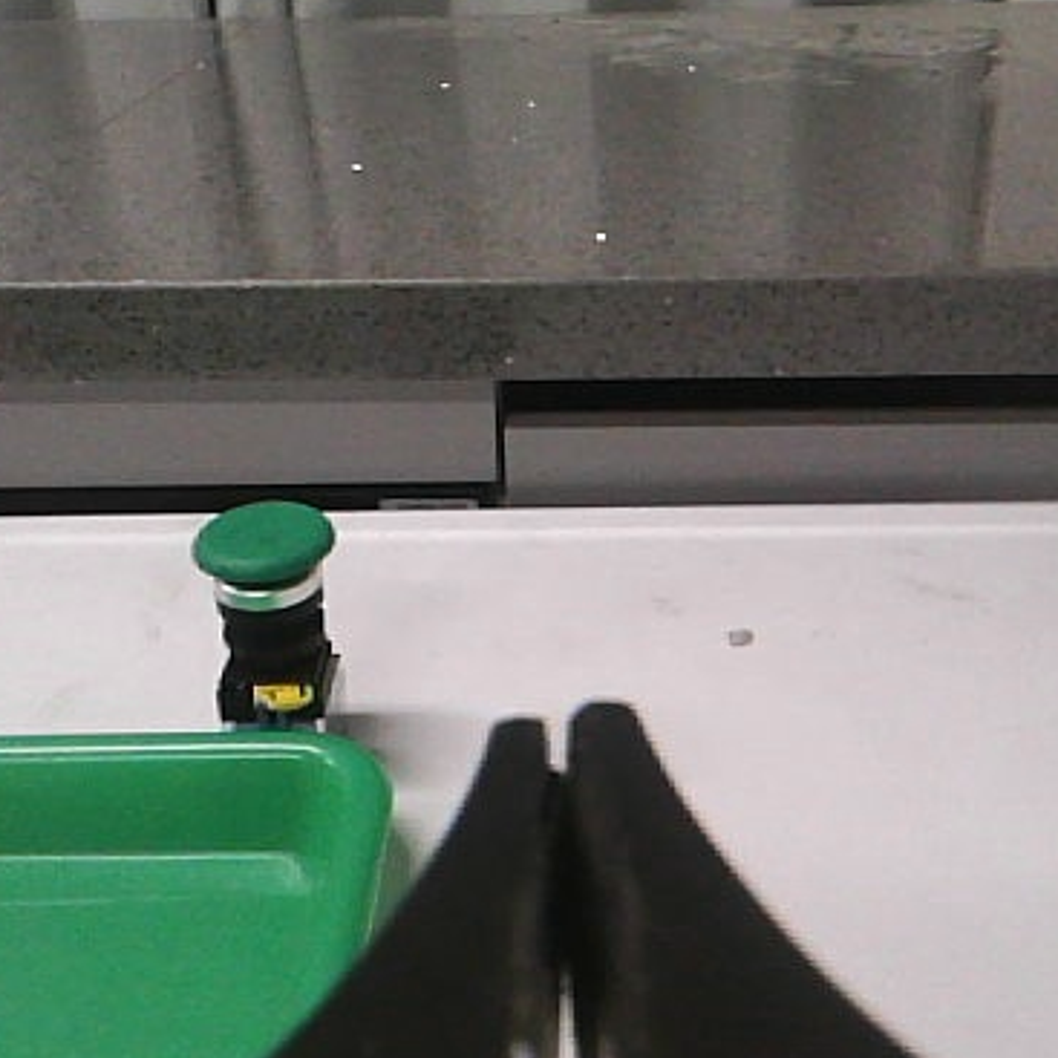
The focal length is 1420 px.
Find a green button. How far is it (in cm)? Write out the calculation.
Pixel: (260, 543)
Edge pixels: (194, 544), (330, 544)
Apparent size = 330 - 194 = 136 px
True size ≈ 3.7 cm
Depth = focal length · true size / apparent size = 1420 · 3.7 / 136 = 38.6 cm
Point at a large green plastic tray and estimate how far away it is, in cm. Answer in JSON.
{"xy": [30, 947], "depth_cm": 36.0}
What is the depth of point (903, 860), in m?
0.383
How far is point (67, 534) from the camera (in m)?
0.557
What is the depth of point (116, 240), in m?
0.571
